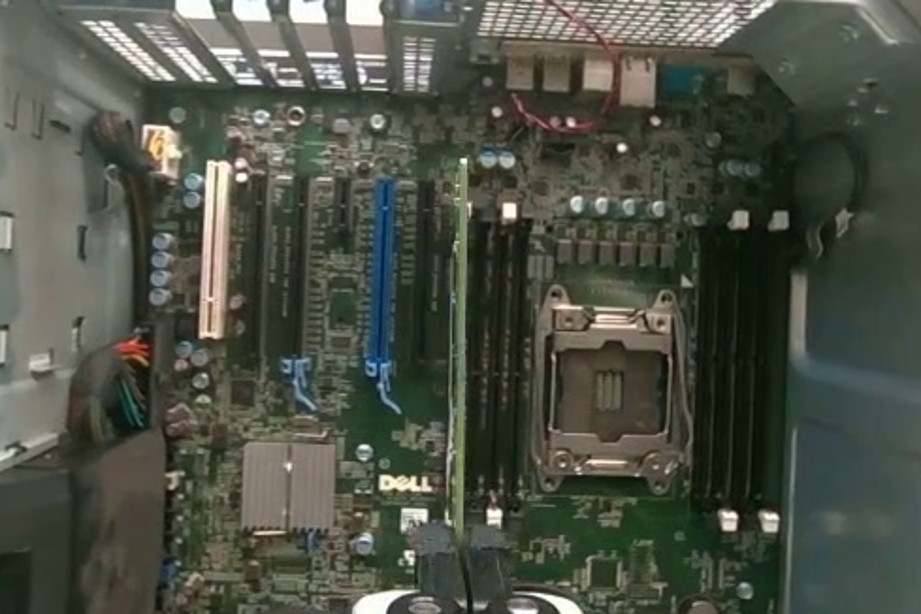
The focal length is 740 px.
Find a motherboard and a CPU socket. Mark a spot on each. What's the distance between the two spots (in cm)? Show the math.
Motherboard: pixel (483, 306), depth ~ 37.0 cm
CPU socket: pixel (607, 405), depth ~ 37.0 cm
Gap in the image plane ~ 8.0 cm
Depth gap = 37.0 - 37.0 = 0.0 cm
Distance = sqrt(gap in the image plane**2 + depth gap**2) = sqrt(8.0**2 + 0.0**2) = 8.0 cm
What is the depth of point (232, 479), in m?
0.368
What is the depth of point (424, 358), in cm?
36.8
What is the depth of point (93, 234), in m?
0.321
